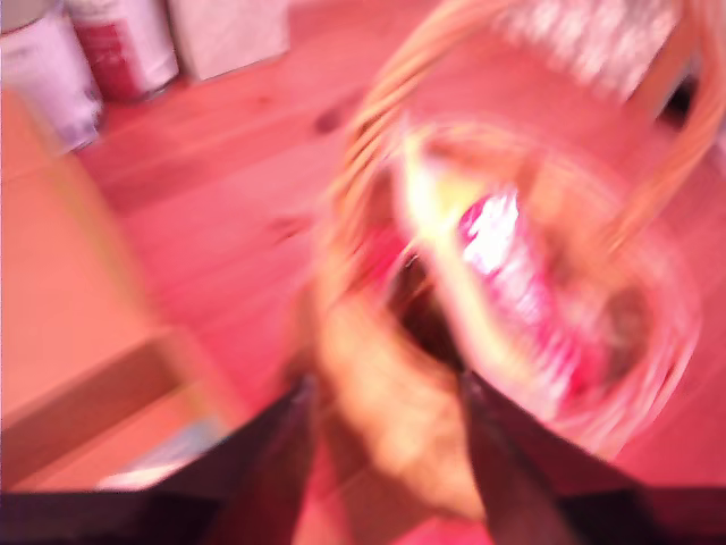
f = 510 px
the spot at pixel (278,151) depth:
486 mm
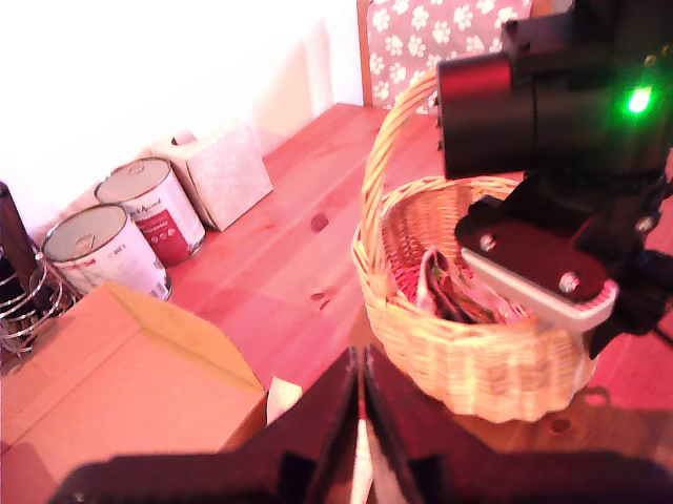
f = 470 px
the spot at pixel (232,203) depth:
689 mm
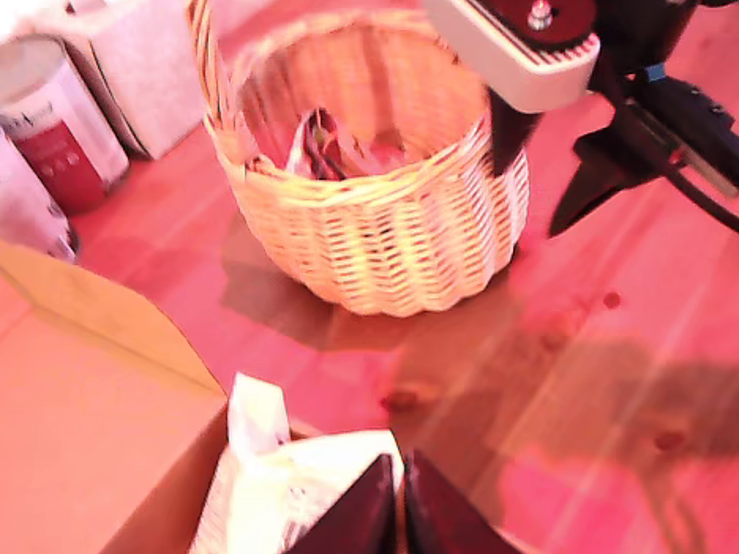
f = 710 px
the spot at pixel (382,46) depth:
501 mm
